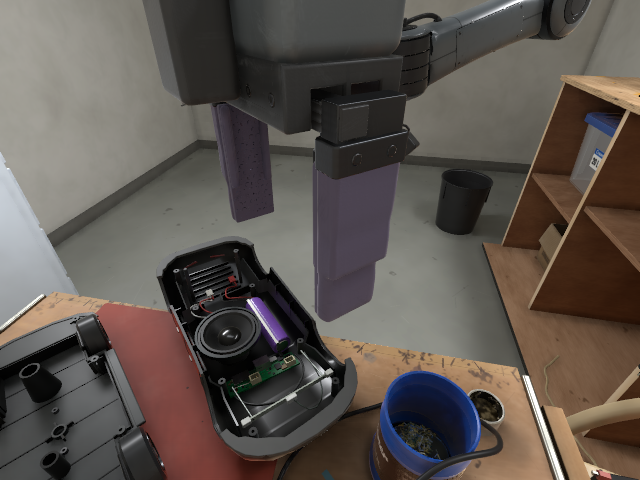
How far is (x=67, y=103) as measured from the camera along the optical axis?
159.4 centimetres

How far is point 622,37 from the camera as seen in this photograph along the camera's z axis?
169.1cm

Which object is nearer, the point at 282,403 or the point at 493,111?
the point at 282,403

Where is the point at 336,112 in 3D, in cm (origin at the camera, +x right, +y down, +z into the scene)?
(0.5, -3.7, 9.7)

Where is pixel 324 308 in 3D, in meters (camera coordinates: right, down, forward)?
(0.002, 0.030, 0.147)

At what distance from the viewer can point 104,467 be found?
22.9 centimetres

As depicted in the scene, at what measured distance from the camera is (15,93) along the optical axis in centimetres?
136.9

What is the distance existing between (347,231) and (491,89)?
97.31 inches

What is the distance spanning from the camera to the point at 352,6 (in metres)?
0.097

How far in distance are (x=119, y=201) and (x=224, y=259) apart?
75.77 inches

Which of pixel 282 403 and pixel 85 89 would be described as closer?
pixel 282 403

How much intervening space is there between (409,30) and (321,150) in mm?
398

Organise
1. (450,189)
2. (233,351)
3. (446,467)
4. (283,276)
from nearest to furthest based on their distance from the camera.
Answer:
(446,467) < (233,351) < (283,276) < (450,189)

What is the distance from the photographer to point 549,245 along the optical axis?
1.398 metres

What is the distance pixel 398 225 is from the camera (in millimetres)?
1789

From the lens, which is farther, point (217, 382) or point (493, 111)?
point (493, 111)

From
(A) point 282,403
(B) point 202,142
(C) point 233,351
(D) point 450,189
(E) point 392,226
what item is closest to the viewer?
(A) point 282,403

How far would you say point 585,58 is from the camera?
1.950m

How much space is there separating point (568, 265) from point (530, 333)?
0.265 m

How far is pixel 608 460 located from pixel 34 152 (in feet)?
7.478

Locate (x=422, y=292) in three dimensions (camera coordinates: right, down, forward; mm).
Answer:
(418, 214, 1365)

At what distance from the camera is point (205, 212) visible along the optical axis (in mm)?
1891

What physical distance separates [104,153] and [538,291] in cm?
217.5
